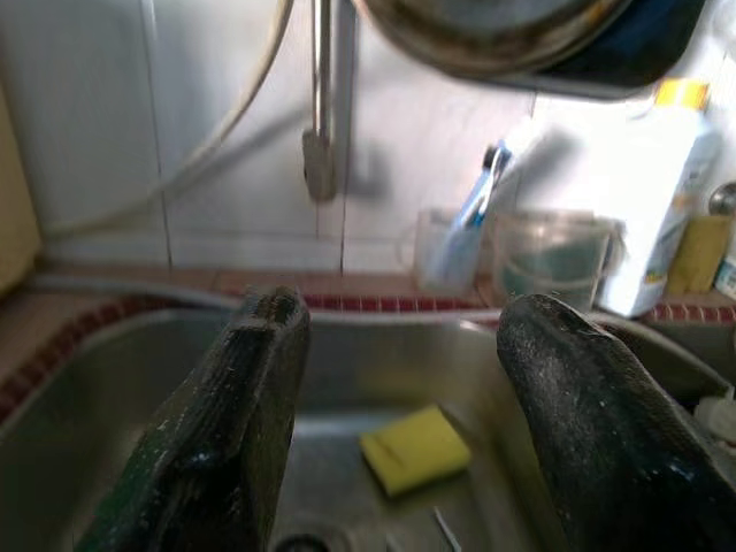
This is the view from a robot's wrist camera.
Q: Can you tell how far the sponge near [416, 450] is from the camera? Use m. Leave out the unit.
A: 0.459
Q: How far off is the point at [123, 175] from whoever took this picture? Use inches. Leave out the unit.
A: 18.1
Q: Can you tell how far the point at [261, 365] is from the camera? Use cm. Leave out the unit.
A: 6.9
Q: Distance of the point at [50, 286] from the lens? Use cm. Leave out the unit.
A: 43.0
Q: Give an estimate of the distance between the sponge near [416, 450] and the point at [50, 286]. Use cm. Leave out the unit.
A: 38.4
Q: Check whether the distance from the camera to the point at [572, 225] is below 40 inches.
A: yes
